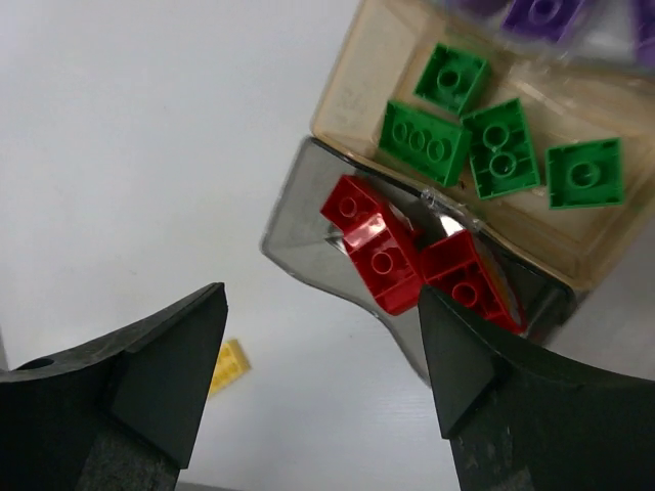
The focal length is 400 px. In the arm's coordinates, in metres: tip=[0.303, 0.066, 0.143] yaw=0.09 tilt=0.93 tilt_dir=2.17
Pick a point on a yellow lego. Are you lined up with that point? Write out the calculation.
Yellow lego: pixel (232, 363)
Going straight down, the gripper lands at: (414, 264)
Offset right in the image: about -0.187 m
Offset up in the image: about -0.112 m
Image right, in the arm's axes = (cos(yaw), sin(yaw)) = (cos(0.09), sin(0.09)) = (0.996, 0.090)
Image up, in the arm's axes = (-sin(yaw), cos(yaw)) = (-0.090, 0.996)
Move = offset right * image right + offset up * image up = -0.187 * (0.996, 0.090) + (-0.112) * (-0.090, 0.996) = (-0.176, -0.128) m
Target = tip + move = (0.303, 0.066) + (-0.176, -0.128) = (0.127, -0.062) m
Distance to move = sqrt((-0.176)^2 + (-0.128)^2) = 0.218 m
Lined up (within 0.02 m)? 0.218 >= 0.02, so no
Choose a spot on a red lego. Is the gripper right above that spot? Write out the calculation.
Red lego: pixel (457, 265)
Going straight down, the gripper lands at: (414, 264)
Offset right in the image: about 0.023 m
Offset up in the image: about 0.000 m
Image right, in the arm's axes = (cos(yaw), sin(yaw)) = (cos(0.09), sin(0.09)) = (0.996, 0.090)
Image up, in the arm's axes = (-sin(yaw), cos(yaw)) = (-0.090, 0.996)
Move = offset right * image right + offset up * image up = 0.023 * (0.996, 0.090) + 0.000 * (-0.090, 0.996) = (0.023, 0.002) m
Target = tip + move = (0.303, 0.066) + (0.023, 0.002) = (0.326, 0.068) m
Distance to move = sqrt(0.023^2 + 0.002^2) = 0.023 m
Lined up (within 0.02 m)? 0.023 >= 0.02, so no
